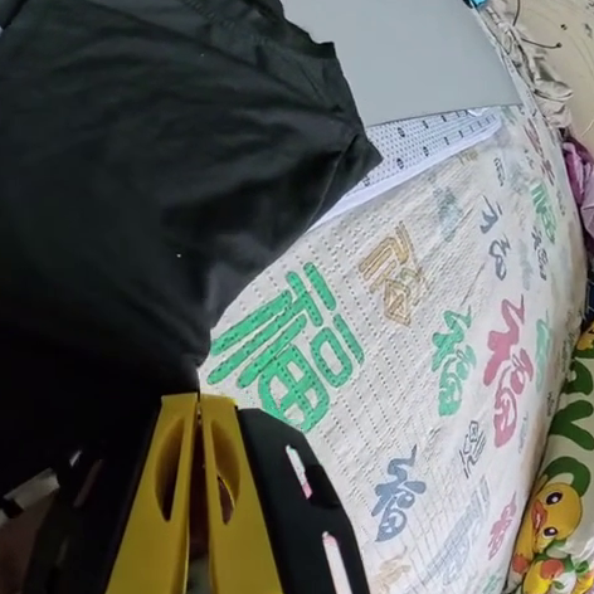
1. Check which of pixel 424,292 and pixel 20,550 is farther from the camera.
Pixel 424,292 is more distant.
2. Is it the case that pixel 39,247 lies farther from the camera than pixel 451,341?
no
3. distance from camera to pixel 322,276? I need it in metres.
The camera is 0.314 meters from pixel 322,276.
